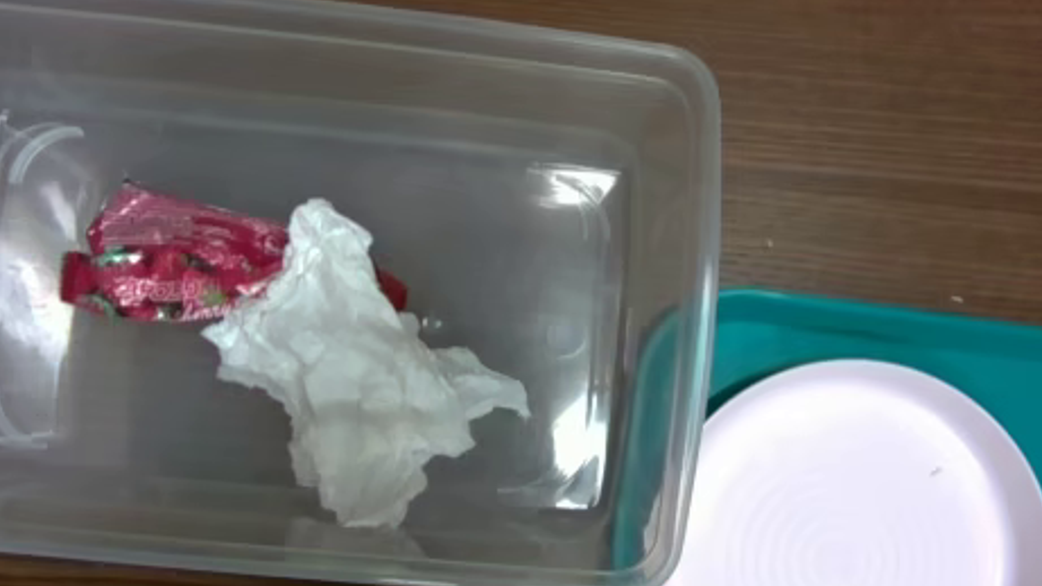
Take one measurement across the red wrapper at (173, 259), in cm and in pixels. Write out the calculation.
True size ≈ 4.9 cm
Edge pixels: (158, 317), (189, 201)
Apparent size = √((189 - 158)² + (317 - 201)²) = 120 px
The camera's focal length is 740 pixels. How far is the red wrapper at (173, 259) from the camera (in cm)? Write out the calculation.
Depth = focal length · true size / apparent size = 740 · 4.9 / 120 = 30.2 cm
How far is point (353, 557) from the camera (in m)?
0.250
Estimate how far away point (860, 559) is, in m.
0.342
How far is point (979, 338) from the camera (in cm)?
34.4
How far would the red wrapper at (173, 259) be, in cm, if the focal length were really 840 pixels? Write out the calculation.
Depth = focal length · true size / apparent size = 840 · 4.9 / 120 = 34.3 cm
